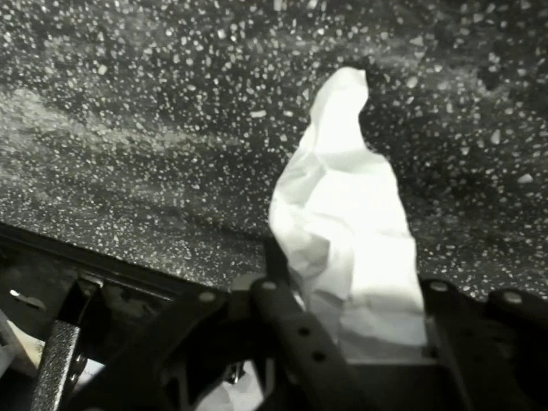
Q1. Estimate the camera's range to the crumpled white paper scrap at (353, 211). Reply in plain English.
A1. Somewhere near 0.129 m.

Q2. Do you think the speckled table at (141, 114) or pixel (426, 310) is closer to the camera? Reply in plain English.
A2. Pixel (426, 310).

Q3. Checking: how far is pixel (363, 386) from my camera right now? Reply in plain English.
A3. Pixel (363, 386) sits about 0.080 m away.

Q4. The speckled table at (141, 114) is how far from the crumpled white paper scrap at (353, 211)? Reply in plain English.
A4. Best guess: 0.116 m.

